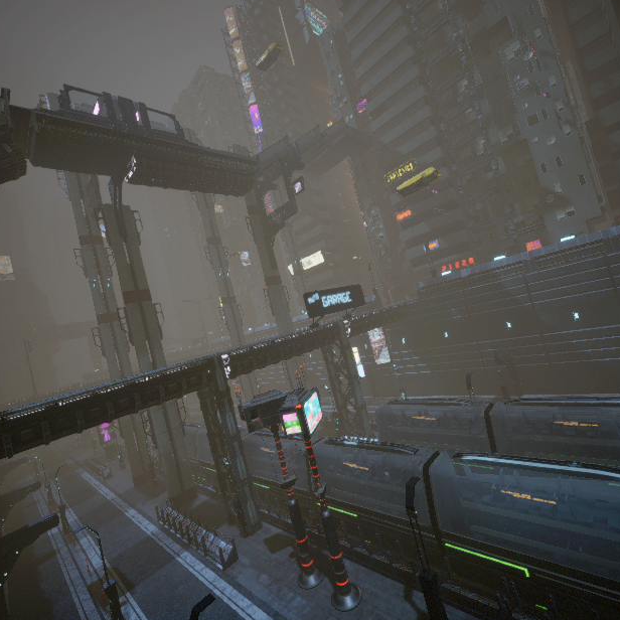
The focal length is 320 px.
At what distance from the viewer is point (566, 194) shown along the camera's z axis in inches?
1491

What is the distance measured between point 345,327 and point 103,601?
83.7 feet

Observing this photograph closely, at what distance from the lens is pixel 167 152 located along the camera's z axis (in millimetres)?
27128

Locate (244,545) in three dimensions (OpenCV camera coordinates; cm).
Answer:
(-419, 1492, 2068)

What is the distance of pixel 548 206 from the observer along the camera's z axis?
3921 centimetres

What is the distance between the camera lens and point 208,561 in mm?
20009

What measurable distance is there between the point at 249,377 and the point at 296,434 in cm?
3382

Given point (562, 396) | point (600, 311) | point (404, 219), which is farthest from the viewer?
point (404, 219)

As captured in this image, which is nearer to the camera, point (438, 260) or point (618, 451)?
point (618, 451)

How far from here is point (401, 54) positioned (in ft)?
150

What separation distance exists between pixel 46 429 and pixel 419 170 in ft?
163

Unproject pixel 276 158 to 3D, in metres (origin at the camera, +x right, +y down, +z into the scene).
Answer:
(-3.83, -17.23, 36.35)

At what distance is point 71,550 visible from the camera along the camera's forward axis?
25.5 metres

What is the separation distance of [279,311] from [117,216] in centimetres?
1900

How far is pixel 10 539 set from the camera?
62.1ft

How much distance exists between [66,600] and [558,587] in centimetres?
2615

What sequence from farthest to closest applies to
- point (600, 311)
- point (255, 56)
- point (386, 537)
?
point (255, 56) → point (600, 311) → point (386, 537)

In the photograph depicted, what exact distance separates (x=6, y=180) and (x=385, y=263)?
1828 inches

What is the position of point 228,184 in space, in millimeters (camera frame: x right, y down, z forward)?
(-8167, -12659, 32328)

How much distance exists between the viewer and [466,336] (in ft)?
119

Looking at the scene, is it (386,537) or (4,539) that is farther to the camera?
(4,539)

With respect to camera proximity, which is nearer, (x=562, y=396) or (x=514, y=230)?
(x=562, y=396)

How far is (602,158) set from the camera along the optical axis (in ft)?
122
